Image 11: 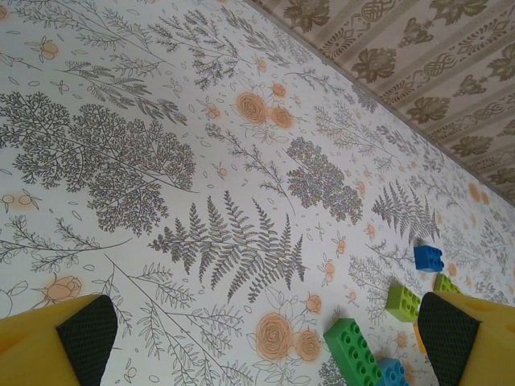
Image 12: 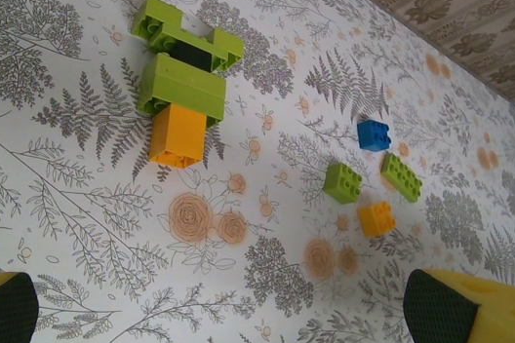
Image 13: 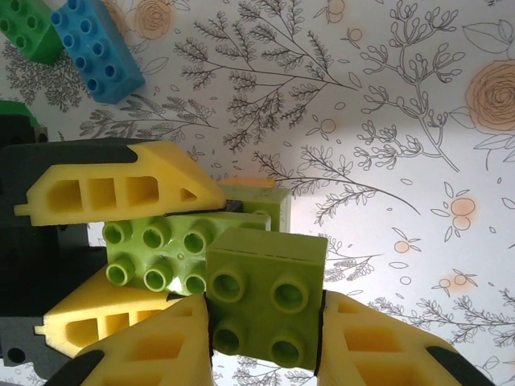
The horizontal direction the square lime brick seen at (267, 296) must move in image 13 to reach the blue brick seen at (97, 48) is left.
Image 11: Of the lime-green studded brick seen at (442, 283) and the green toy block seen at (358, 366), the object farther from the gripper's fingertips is the lime-green studded brick.
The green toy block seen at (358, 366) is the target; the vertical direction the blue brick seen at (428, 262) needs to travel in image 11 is down.
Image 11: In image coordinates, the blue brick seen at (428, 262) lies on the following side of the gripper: right.
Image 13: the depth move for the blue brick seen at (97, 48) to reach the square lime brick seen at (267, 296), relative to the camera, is closer
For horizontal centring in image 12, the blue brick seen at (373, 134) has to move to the left.
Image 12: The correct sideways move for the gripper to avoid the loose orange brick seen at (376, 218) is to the left.
